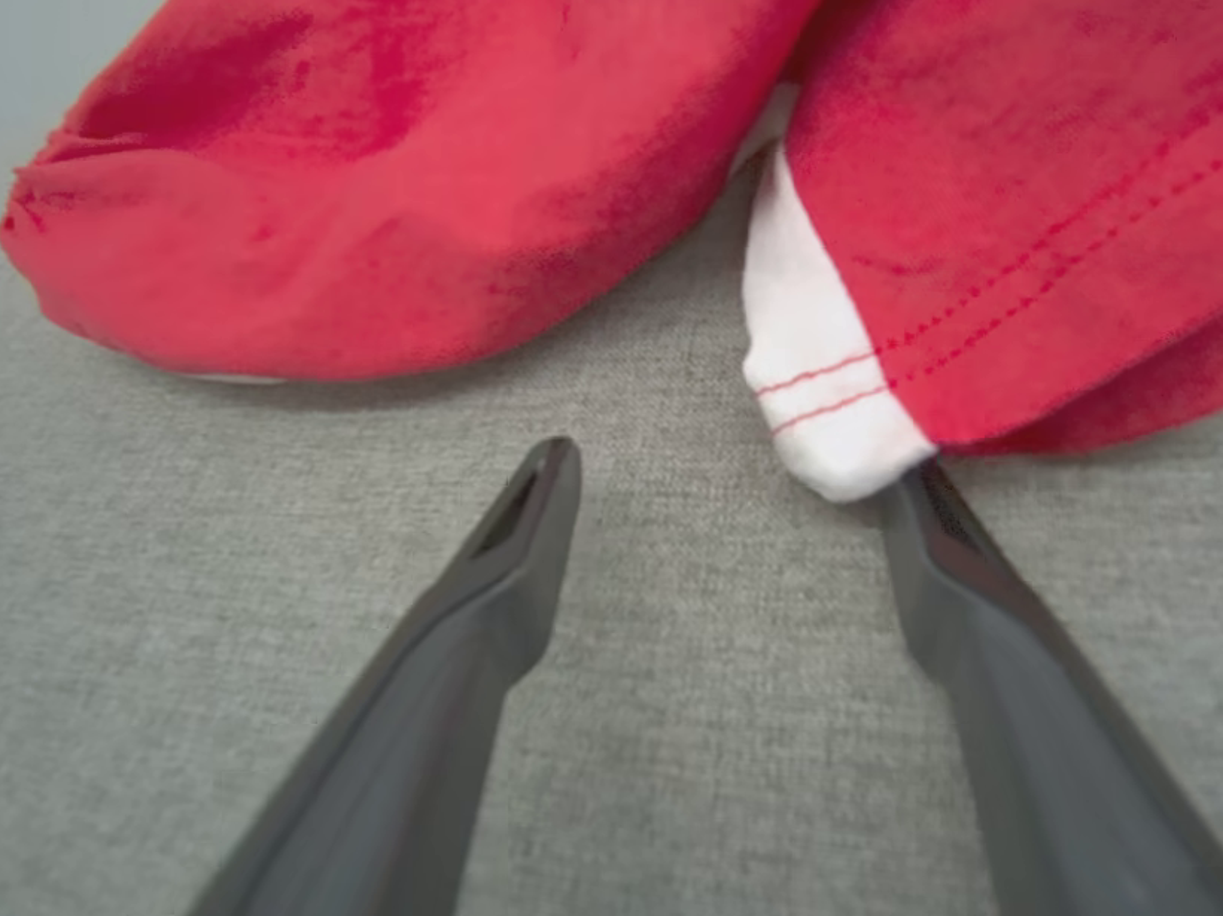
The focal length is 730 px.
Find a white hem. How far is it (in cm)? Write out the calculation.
Pixel: (826, 389)
Opposite edges: (744, 360), (854, 305)
Apparent size = sqrt((854 - 744)^2 + (360 - 305)^2) = 123 px
Physical size ≈ 1.6 cm
Depth = focal length * physical size / apparent size = 730 * 1.6 / 123 = 9.5 cm
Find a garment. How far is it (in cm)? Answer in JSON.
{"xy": [581, 134], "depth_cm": 11.2}
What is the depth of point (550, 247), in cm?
11.1
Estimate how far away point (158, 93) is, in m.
0.167
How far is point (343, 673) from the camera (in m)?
0.108
